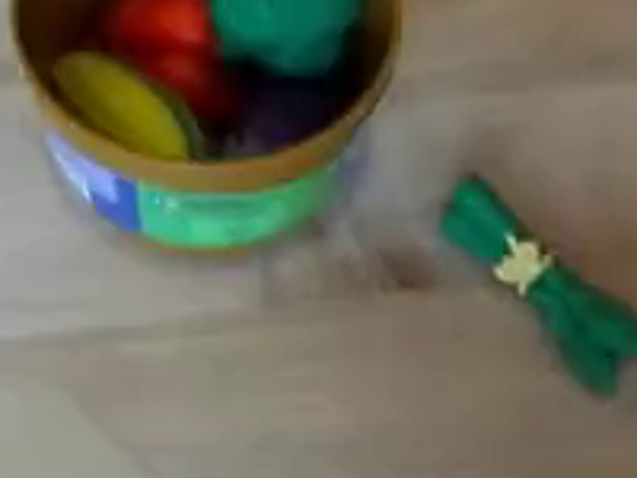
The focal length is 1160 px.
From the lens, the spot at pixel (100, 262) is about 476mm away.
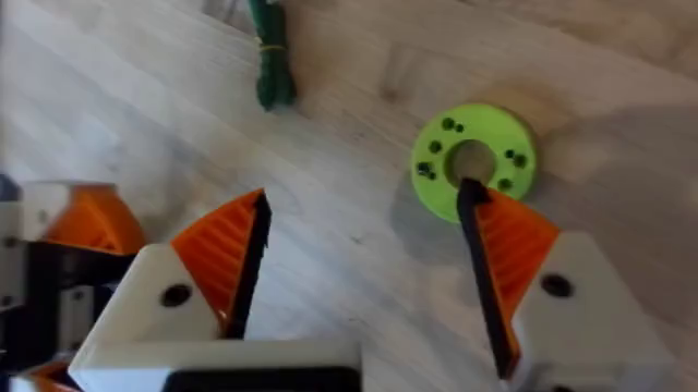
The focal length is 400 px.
From the lens, the spot at pixel (575, 142) is about 288mm away.
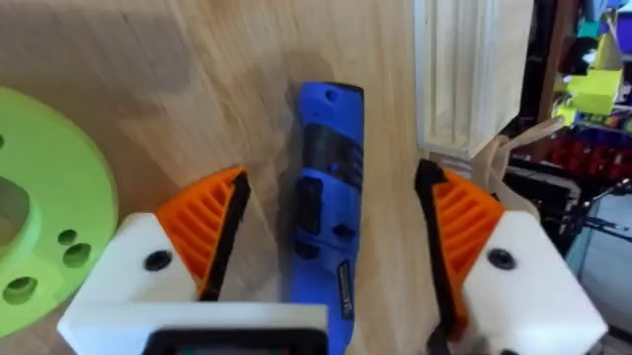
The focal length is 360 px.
From the lens, the spot at pixel (319, 230) is about 220mm away.
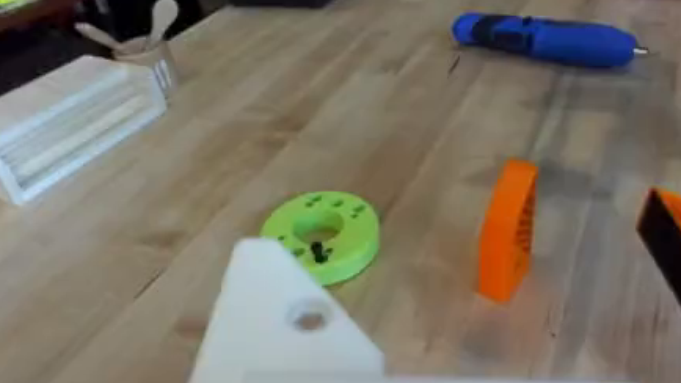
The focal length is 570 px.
From the lens, the spot at pixel (132, 55) is about 660mm away.
